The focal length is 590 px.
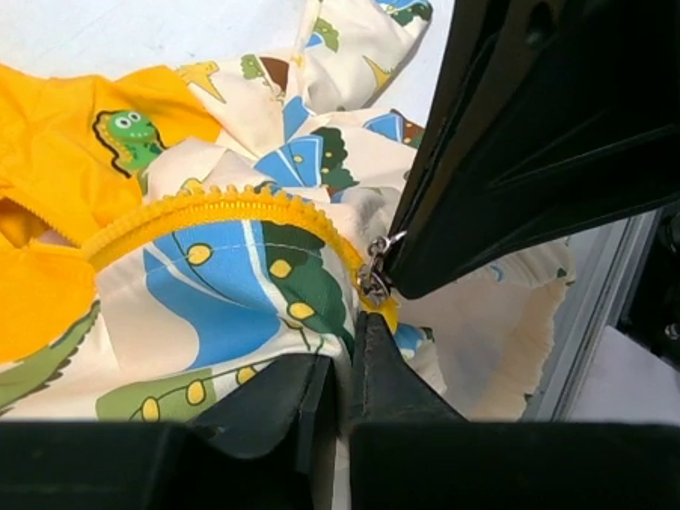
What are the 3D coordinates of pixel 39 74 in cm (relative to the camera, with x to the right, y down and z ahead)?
(-20.5, -12.4, 41.5)

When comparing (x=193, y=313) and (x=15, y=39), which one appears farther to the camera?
(x=15, y=39)

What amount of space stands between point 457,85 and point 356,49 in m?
0.317

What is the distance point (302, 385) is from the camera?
3.77 inches

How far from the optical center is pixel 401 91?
47.3 centimetres

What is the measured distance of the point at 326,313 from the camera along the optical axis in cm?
11.9

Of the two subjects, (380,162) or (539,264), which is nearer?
(539,264)

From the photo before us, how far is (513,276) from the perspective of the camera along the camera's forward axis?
0.254 m

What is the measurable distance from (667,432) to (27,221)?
0.373m

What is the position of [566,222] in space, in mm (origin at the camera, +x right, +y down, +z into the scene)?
(61, -9, 156)

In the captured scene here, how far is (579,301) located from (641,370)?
0.209 ft

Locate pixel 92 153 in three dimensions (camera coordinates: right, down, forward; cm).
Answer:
(-14.7, -6.1, 36.0)

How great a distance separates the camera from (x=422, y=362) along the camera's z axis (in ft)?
0.623

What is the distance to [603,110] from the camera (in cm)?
13.6

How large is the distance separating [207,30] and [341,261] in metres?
0.383

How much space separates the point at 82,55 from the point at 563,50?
400 mm

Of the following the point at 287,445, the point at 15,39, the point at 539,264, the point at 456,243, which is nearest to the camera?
the point at 287,445

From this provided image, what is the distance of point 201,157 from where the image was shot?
0.979 ft

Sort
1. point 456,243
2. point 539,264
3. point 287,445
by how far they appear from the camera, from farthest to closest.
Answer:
point 539,264, point 456,243, point 287,445

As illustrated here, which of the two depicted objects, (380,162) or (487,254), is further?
(380,162)

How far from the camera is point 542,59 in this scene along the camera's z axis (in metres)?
0.117

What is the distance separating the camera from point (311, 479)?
0.083 m

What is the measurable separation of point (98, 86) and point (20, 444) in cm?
39.9
